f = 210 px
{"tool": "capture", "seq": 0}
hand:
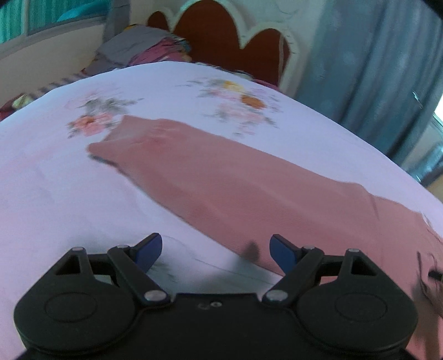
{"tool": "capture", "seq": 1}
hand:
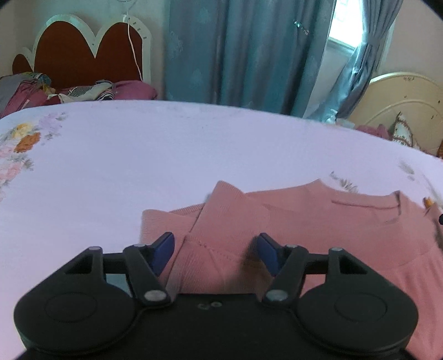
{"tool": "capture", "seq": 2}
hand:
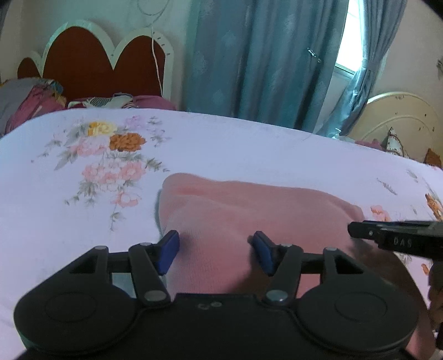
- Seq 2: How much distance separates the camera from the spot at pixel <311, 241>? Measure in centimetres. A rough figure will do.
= 17
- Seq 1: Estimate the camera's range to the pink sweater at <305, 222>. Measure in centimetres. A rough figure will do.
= 19
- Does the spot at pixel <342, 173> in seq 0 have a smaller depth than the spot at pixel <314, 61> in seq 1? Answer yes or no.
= Yes.
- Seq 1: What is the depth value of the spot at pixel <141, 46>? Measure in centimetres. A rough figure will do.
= 94
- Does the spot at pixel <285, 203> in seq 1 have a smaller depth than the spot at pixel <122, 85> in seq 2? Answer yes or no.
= Yes.
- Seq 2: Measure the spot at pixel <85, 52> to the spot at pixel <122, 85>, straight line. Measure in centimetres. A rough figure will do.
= 39
